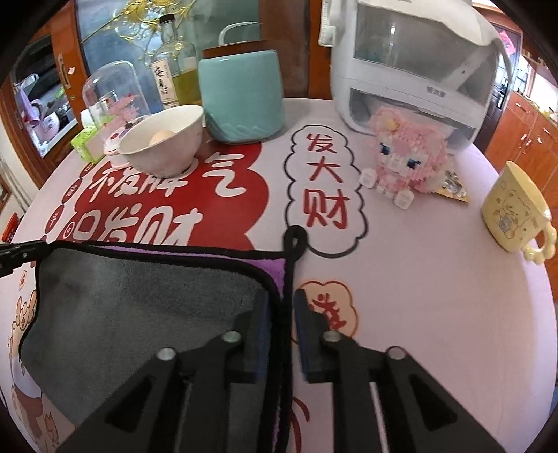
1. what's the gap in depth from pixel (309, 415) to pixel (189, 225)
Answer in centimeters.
8.7
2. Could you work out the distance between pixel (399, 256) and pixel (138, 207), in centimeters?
27.4
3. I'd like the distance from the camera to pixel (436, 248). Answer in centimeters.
16.5
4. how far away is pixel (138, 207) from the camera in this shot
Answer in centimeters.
20.5
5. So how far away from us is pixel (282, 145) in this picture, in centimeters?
25.5
